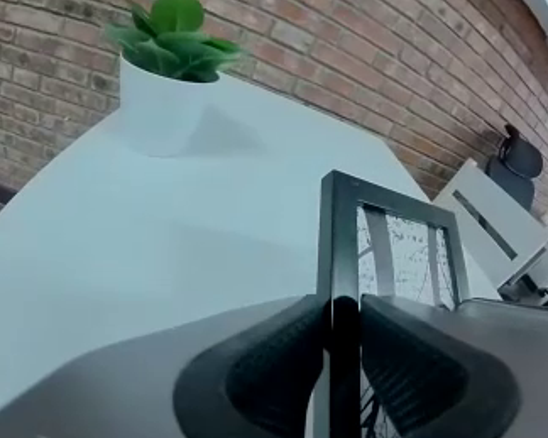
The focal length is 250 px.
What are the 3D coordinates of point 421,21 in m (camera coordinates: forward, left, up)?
(0.499, -0.394, 0.553)

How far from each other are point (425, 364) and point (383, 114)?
794mm

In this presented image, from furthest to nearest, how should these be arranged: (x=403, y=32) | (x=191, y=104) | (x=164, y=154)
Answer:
(x=403, y=32), (x=164, y=154), (x=191, y=104)

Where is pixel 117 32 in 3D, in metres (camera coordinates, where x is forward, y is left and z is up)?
(0.187, 0.152, 0.156)

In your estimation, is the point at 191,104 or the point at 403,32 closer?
the point at 191,104

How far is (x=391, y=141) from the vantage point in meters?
0.77

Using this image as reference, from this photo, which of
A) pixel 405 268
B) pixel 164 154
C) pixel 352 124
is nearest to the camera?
pixel 405 268

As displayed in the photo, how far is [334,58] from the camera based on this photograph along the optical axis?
1.933ft

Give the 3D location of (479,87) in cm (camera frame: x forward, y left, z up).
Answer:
(62.4, -70.3, 44.6)

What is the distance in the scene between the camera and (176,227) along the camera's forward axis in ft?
0.77

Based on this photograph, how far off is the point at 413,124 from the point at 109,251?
0.86m

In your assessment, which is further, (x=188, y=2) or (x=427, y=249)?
(x=188, y=2)

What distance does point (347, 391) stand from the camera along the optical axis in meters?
0.11

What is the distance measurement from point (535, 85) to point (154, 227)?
4.269 feet

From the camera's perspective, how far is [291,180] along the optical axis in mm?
360

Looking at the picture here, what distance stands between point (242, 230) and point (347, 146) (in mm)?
394

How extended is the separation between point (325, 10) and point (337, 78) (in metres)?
0.19

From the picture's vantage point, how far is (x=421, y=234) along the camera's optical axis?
133 mm

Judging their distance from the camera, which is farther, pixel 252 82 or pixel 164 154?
pixel 252 82

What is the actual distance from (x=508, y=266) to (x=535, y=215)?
3.257 feet

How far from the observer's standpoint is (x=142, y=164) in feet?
0.89

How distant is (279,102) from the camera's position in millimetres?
605

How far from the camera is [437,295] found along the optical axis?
0.13 meters
